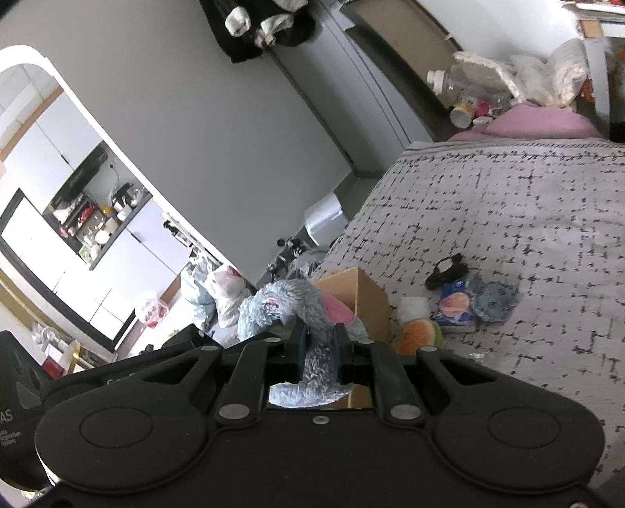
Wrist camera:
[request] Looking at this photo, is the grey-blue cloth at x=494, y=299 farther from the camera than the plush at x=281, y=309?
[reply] Yes
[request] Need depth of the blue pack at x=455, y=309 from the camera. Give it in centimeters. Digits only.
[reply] 32.1
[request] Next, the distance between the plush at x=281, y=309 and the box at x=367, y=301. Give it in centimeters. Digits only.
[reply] 20.7
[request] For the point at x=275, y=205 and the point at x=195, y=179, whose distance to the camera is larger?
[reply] point at x=275, y=205
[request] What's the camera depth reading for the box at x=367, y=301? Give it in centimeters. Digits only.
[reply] 34.7
